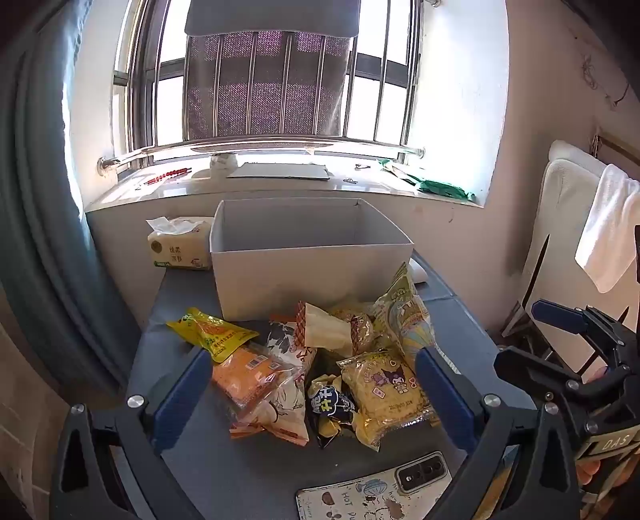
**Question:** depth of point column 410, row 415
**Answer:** 7.7 in, roughly.

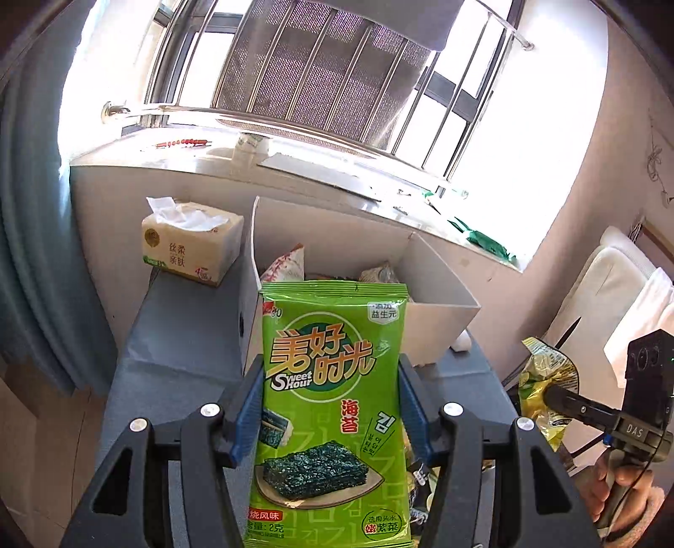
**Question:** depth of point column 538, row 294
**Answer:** 28.7 in, roughly.

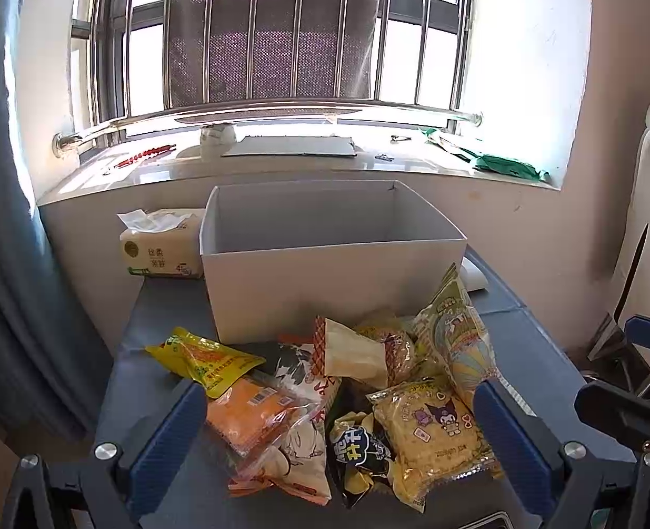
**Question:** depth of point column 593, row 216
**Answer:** 26.8 in, roughly.

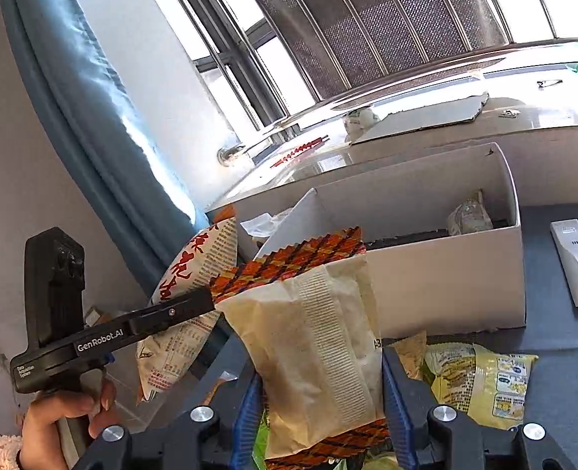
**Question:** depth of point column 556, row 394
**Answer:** 5.5 in, roughly.

